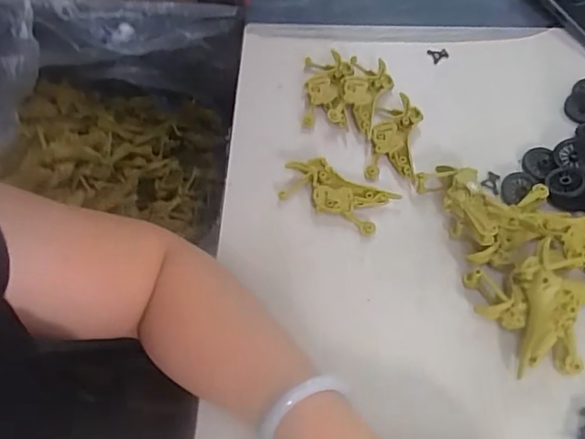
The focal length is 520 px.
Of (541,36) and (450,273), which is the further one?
(541,36)

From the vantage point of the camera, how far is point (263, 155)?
499 millimetres

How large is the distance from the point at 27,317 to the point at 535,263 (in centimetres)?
34.1

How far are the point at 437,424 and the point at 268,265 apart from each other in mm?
183

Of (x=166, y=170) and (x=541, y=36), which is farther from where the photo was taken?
(x=166, y=170)

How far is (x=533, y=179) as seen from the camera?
46.2 centimetres

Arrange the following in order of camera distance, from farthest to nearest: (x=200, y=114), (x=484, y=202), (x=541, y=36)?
(x=200, y=114) > (x=541, y=36) > (x=484, y=202)

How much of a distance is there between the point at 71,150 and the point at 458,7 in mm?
557

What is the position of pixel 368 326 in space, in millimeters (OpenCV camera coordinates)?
(61, 85, 415)

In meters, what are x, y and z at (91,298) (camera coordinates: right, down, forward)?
(-0.122, 0.048, 0.332)

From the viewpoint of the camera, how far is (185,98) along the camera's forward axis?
880 mm

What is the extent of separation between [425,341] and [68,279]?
0.842 feet

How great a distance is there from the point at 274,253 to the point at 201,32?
0.43 meters

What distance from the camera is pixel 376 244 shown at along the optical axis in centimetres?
45.1

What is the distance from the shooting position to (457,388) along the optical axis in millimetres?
384

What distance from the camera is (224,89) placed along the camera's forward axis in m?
0.88

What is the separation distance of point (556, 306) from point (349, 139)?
0.24m

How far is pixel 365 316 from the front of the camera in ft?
1.38

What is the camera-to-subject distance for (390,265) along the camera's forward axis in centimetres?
43.9

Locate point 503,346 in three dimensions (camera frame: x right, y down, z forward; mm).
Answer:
(163, 98, 394)

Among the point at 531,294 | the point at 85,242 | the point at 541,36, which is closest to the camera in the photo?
the point at 85,242

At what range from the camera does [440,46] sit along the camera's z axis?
568 mm

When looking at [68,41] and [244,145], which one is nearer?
[244,145]
